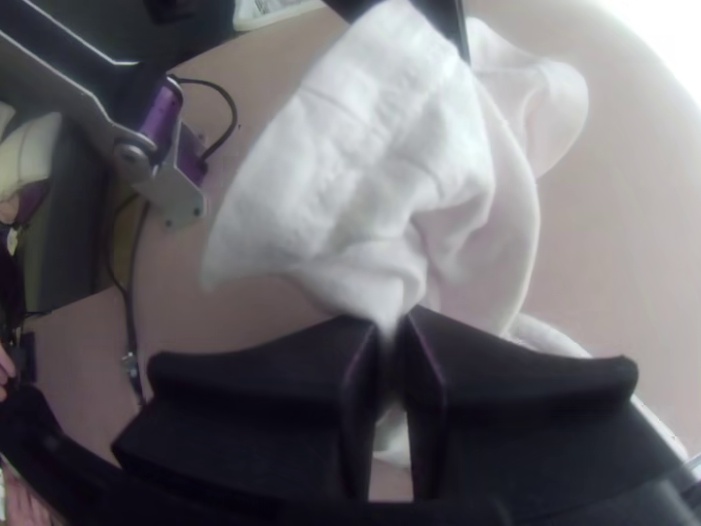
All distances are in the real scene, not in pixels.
[request] how far apart point x=616, y=225 and point x=288, y=66
[reply] The vector from point x=616, y=225 to point x=288, y=66 has a length of 40.5 centimeters.
[request] how far apart point x=261, y=103 and point x=236, y=402
[reply] The vector from point x=261, y=103 to point x=236, y=402 has a length of 37.6 centimeters.
[request] how far apart point x=658, y=302 and point x=222, y=75
[reply] The vector from point x=658, y=302 to point x=222, y=75 has a length of 56.7 centimeters.
[request] Which is closer to where the photo was taken from, point x=288, y=66 or point x=616, y=225?
[reply] Of point x=288, y=66 and point x=616, y=225, the camera is closer to point x=616, y=225.
[request] camera to point x=236, y=402 distance pls
[reply] Point x=236, y=402 appears at a camera distance of 4.1 centimeters.
